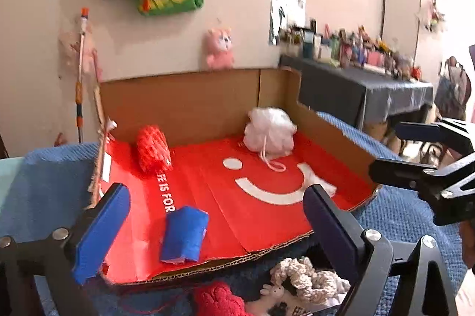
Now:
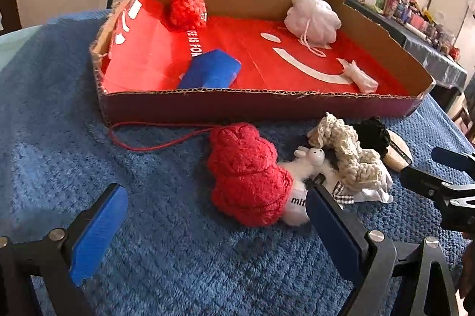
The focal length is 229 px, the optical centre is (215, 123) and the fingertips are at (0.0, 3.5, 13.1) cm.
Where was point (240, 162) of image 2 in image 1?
out of view
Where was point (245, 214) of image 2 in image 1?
out of view
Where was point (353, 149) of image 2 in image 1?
[306, 281]
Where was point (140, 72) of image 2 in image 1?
[128, 247]
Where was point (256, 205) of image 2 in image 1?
out of view
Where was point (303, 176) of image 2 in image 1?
[269, 308]
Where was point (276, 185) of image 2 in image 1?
out of view
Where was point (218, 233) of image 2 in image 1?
out of view
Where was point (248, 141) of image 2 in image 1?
[221, 303]
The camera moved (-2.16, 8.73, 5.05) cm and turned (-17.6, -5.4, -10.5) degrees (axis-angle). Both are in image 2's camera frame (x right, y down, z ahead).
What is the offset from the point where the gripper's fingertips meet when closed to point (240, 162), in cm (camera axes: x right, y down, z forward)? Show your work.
In image 1: out of view, so can't triangulate
Estimated depth ≈ 12.4 cm
Right of the camera = (x − centre x) × depth / focal length = (240 − 215) × 12.4 / 229 = 1.4 cm
Down from the camera = (y − centre y) × depth / focal length = (162 − 123) × 12.4 / 229 = 2.1 cm
Offset = (right, down, depth) − fingertips = (1.4, 2.1, 12.4) − (0.0, 3.5, 13.1) = (1.4, -1.4, -0.7) cm
Between the fingers? maybe
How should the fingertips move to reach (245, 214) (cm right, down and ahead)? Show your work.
In image 1: out of view, so can't triangulate
Estimated depth ≈ 11.2 cm
Right of the camera ≈ 1.6 cm
Down from the camera ≈ 4.7 cm
Offset = (right, down, depth) − fingertips = (1.6, 4.7, 11.2) − (0.0, 3.5, 13.1) = (1.6, 1.2, -1.9) cm
Between the fingers? yes
